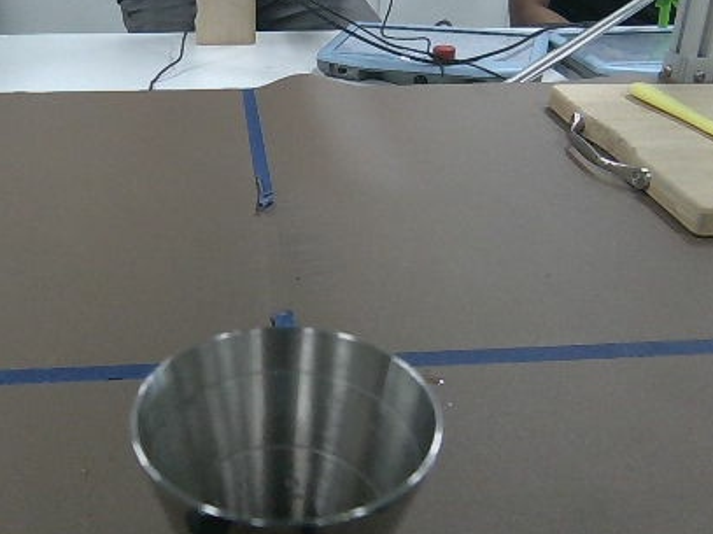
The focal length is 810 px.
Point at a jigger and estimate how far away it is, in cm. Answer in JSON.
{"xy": [286, 443], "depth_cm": 15.6}
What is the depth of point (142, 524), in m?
0.260
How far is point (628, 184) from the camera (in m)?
0.508
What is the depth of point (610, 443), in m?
0.295
